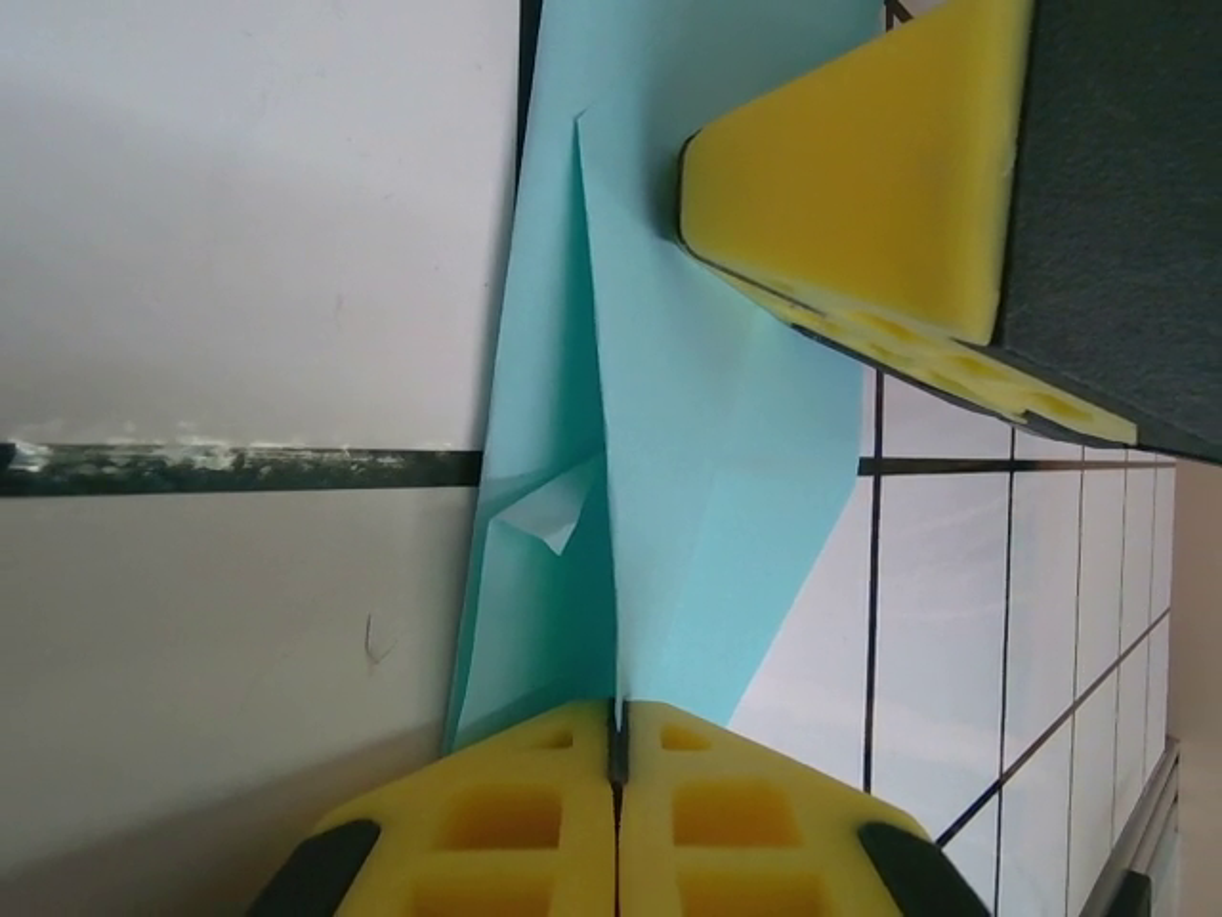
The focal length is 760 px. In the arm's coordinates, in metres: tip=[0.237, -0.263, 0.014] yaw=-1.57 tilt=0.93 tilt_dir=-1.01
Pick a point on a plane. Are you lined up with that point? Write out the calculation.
Plane: pixel (711, 449)
Spot straight below the gripper: (576, 724)
Error right in the image ≈ 0.028 m
Error up in the image ≈ 0.036 m
Image right, in the arm's axes = (cos(yaw), sin(yaw)) = (cos(-1.57), sin(-1.57)) = (0.001, -1.000)
Image up, in the arm's axes = (-sin(yaw), cos(yaw)) = (1.000, 0.001)
Move = error right × image right + error up × image up = 0.028 × (0.001, -1.000) + 0.036 × (1.000, 0.001) = (0.036, -0.028) m
Target = tip + move = (0.237, -0.263) + (0.036, -0.028) = (0.273, -0.291) m
Distance to move = √(0.036² + (-0.028)²) = 0.046 m
Lined up (within 0.02 m)? 0.046 ≥ 0.02, so no
